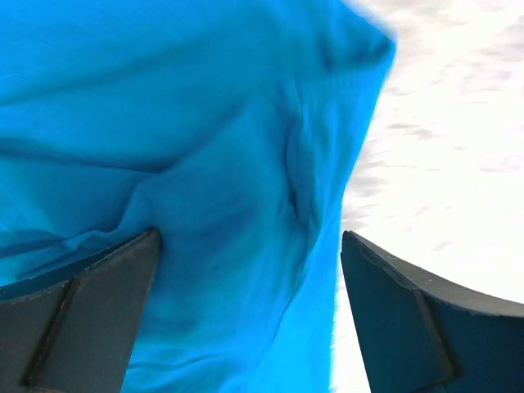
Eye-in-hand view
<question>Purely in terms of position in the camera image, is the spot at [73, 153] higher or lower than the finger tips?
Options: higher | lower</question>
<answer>higher</answer>
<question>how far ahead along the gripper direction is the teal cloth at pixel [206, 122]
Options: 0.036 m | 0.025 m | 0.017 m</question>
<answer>0.036 m</answer>
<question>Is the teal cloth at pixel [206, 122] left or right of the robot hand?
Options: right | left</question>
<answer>left</answer>
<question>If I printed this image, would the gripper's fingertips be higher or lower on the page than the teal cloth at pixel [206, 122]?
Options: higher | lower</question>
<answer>lower</answer>
